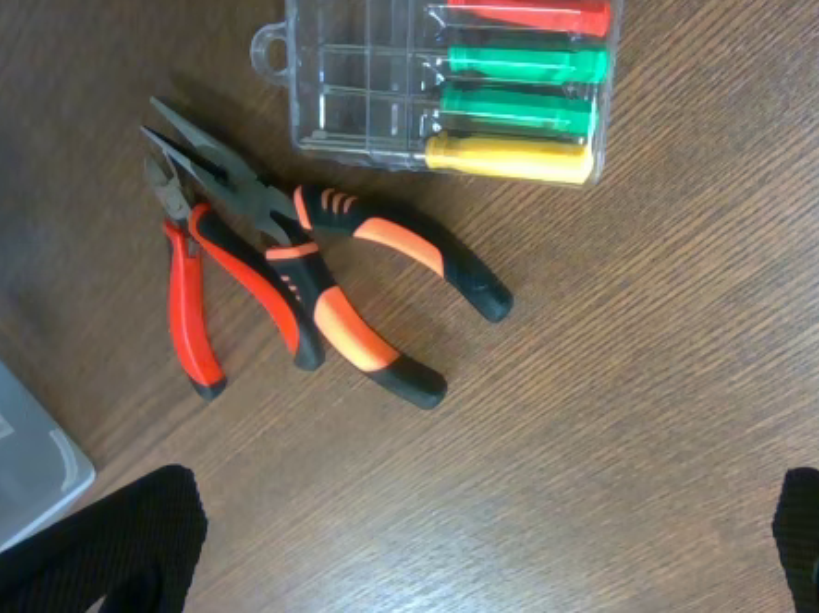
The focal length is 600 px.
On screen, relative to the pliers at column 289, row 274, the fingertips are lower.
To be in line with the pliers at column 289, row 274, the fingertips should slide 79 mm to the left.
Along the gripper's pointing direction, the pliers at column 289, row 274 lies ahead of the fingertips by 143 mm.
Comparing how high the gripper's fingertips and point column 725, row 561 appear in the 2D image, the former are higher.
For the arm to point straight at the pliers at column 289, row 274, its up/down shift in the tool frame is 25 mm down.
